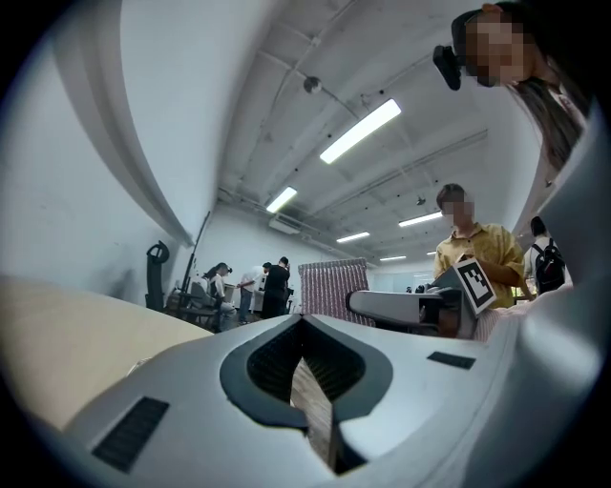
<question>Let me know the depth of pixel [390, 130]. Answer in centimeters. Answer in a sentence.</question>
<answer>Pixel [390, 130] appears at a camera distance of 176.7 centimeters.</answer>
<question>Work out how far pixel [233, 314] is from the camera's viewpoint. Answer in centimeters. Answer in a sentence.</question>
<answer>The camera is separated from pixel [233, 314] by 220.4 centimeters.</answer>
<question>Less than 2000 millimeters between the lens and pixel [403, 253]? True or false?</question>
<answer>false</answer>
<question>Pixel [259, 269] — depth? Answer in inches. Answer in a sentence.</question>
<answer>Pixel [259, 269] sits 124.9 inches from the camera.</answer>
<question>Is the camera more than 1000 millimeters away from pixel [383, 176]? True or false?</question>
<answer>true</answer>
